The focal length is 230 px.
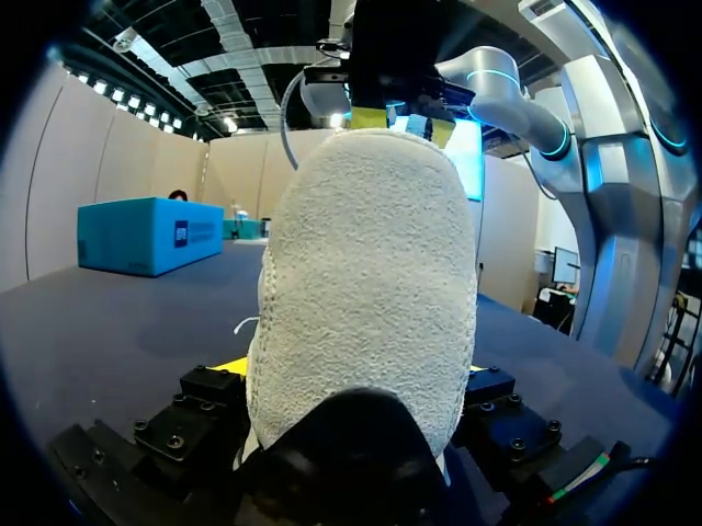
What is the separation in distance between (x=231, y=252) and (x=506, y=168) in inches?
107.61

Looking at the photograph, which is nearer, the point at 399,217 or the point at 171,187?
the point at 399,217

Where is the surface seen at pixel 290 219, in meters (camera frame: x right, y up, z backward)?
(-0.014, 0.011, -0.053)

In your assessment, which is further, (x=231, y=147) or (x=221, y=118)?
(x=221, y=118)

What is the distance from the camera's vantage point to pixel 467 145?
1.380 m

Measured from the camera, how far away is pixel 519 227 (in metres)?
2.083

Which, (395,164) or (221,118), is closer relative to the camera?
(395,164)

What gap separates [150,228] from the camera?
0.938 feet

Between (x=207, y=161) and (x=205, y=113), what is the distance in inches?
129.82

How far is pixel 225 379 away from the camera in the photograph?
0.212 feet

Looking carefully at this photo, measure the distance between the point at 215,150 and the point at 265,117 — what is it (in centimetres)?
278.3

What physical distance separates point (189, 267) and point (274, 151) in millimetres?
2189

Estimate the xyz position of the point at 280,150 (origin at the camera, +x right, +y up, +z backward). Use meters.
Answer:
(-0.722, 1.242, -2.147)

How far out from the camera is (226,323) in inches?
8.19

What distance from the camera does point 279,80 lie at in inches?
126.78

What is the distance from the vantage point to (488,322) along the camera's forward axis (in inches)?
10.92

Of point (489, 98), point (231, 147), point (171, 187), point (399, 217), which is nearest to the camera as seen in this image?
point (399, 217)

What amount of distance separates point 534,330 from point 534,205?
2741mm

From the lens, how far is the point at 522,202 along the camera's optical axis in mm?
2026

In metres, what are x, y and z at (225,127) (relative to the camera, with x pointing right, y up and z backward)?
(-3.029, 3.461, -4.334)

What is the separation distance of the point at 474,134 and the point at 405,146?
187.1 cm

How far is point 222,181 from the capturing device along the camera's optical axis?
2.232 m

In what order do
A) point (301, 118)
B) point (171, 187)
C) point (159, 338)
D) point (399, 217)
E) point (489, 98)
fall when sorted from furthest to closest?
point (301, 118) > point (171, 187) > point (489, 98) > point (159, 338) > point (399, 217)
